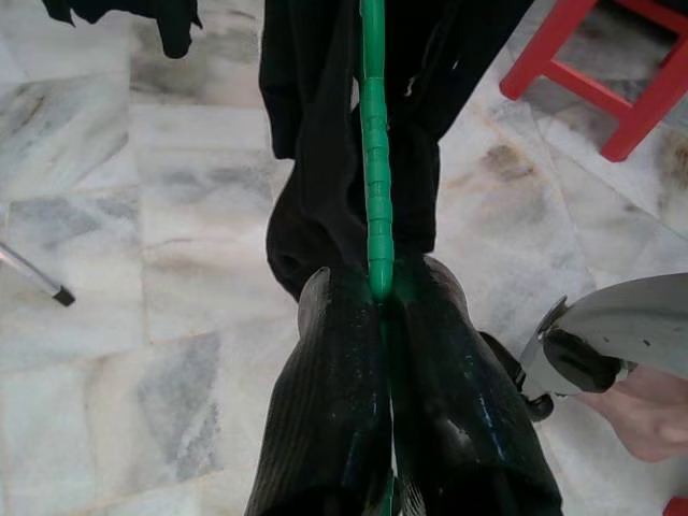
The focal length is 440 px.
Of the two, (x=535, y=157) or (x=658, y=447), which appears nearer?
(x=658, y=447)

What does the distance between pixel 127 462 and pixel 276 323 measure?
0.348 m

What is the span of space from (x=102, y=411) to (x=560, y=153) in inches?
43.60

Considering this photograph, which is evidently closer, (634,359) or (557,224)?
(634,359)

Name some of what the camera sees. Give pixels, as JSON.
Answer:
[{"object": "green wire", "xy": [373, 194]}]

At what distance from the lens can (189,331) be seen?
2.702 feet

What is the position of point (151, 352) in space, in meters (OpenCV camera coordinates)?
(-0.372, 0.181, 0.807)

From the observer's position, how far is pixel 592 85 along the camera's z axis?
938mm

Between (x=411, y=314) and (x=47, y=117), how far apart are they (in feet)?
3.849

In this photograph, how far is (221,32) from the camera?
1.068 m

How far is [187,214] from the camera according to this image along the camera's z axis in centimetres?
90.4

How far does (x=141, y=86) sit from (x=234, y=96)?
0.720 feet

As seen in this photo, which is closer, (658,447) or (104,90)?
(658,447)

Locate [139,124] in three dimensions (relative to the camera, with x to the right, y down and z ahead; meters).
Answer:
(-0.474, -0.297, 0.969)

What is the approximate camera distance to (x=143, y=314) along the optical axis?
0.830m

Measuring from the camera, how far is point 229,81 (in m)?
1.019

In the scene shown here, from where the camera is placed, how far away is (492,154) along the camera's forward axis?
100.4cm

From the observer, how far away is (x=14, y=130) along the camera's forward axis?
37.42 inches
